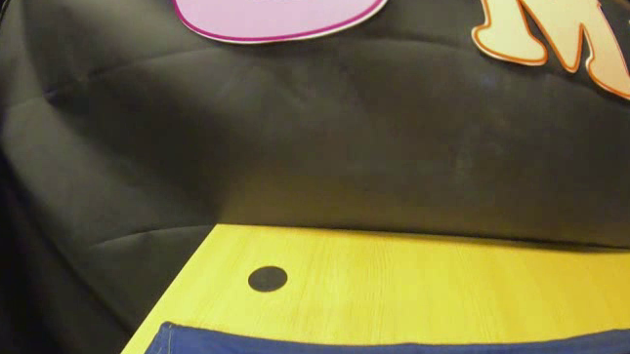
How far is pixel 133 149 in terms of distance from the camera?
35.1 cm

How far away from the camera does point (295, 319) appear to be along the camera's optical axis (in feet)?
0.763

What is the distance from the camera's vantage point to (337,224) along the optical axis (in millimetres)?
365

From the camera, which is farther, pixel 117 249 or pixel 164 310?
pixel 117 249

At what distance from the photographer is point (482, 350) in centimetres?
18.5

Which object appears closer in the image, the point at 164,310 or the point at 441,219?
the point at 164,310

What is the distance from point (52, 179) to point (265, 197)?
0.350 meters

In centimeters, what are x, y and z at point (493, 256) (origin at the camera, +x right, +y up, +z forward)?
(20.5, -8.7, 30.2)

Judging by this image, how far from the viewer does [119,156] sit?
0.356 meters

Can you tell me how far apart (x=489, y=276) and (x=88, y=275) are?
0.616m

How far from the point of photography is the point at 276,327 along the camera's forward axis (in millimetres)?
224

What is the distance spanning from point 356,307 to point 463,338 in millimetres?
100

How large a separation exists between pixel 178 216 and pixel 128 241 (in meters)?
0.109

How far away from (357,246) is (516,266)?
0.613 feet

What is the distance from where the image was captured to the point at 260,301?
255mm

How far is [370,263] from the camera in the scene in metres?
0.304

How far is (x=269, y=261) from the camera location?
0.313m

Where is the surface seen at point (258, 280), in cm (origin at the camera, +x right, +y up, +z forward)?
(-5.5, -11.4, 28.4)

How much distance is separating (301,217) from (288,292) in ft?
0.391

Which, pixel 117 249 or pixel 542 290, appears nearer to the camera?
pixel 542 290

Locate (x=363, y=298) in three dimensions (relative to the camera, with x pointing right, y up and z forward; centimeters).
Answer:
(4.6, -12.0, 25.5)
